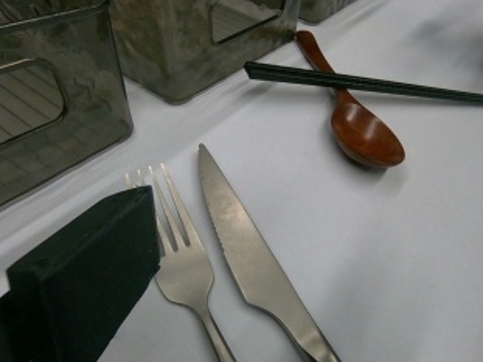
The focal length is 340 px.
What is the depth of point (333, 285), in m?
0.158
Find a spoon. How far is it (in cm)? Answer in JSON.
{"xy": [368, 142], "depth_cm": 20.7}
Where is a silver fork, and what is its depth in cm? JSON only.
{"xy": [185, 274], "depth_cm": 15.0}
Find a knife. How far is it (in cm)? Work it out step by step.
Pixel: (263, 281)
Edge pixels: (233, 275), (270, 252)
Apparent size = √((270 - 233)² + (275 - 252)²) = 44 px
Real size ≈ 2.0 cm
Depth = focal length × real size / apparent size = 340 × 2.0 / 44 = 15.5 cm
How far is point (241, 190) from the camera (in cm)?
18.8
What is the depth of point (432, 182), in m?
0.213
